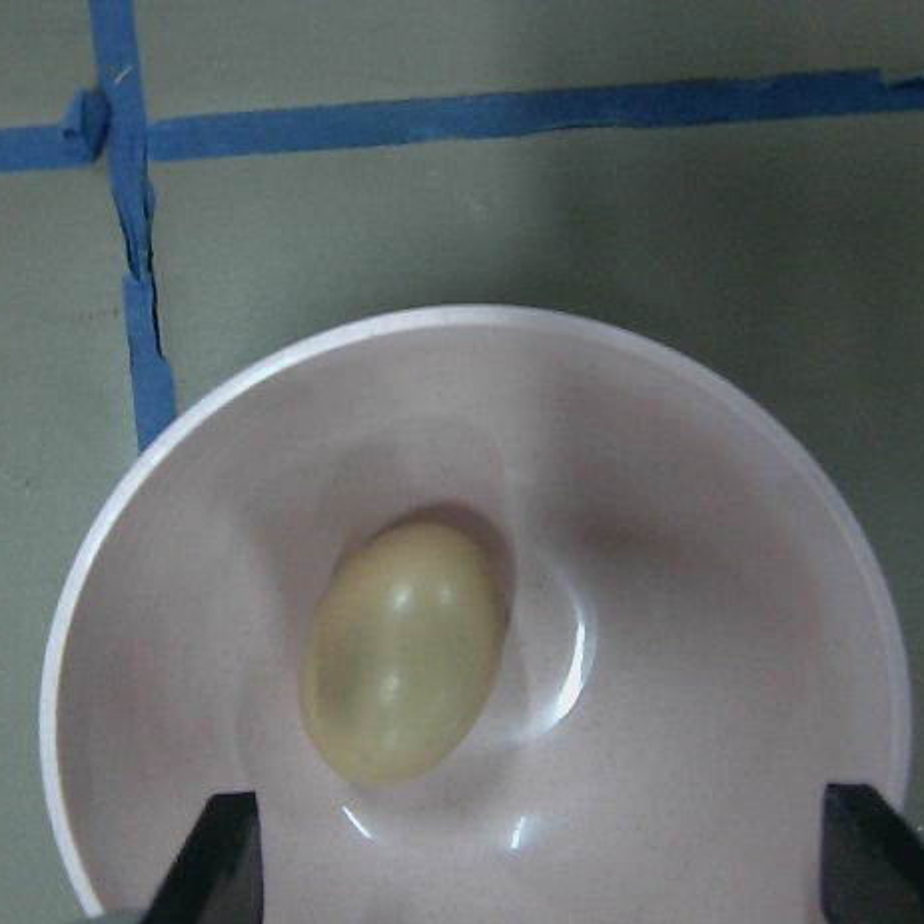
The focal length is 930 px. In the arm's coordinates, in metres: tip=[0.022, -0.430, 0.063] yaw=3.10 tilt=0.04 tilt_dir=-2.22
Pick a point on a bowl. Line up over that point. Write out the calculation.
Bowl: pixel (703, 659)
Going straight down, the gripper lands at: (510, 699)
Error right in the image ≈ 0.042 m
Error up in the image ≈ 0.014 m
Image right, in the arm's axes = (cos(yaw), sin(yaw)) = (cos(3.10), sin(3.10)) = (-0.999, 0.042)
Image up, in the arm's axes = (-sin(yaw), cos(yaw)) = (-0.042, -0.999)
Move = error right × image right + error up × image up = 0.042 × (-0.999, 0.042) + 0.014 × (-0.042, -0.999) = (-0.043, -0.012) m
Goal = tip + move = (0.022, -0.430) + (-0.043, -0.012) = (-0.021, -0.442) m
Distance to move = √((-0.043)² + (-0.012)²) = 0.045 m
Lined up before the move (within 0.02 m)? 0.045 ≥ 0.02, so no
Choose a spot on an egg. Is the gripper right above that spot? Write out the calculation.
Egg: pixel (406, 639)
Going straight down, the gripper lands at: (510, 699)
Error right in the image ≈ -0.023 m
Error up in the image ≈ 0.022 m
Image right, in the arm's axes = (cos(yaw), sin(yaw)) = (cos(3.10), sin(3.10)) = (-0.999, 0.042)
Image up, in the arm's axes = (-sin(yaw), cos(yaw)) = (-0.042, -0.999)
Move = error right × image right + error up × image up = -0.023 × (-0.999, 0.042) + 0.022 × (-0.042, -0.999) = (0.022, -0.023) m
Goal = tip + move = (0.022, -0.430) + (0.022, -0.023) = (0.044, -0.453) m
Distance to move = √(0.022² + (-0.023)²) = 0.032 m
Lined up (within 0.02 m)? 0.032 ≥ 0.02, so no
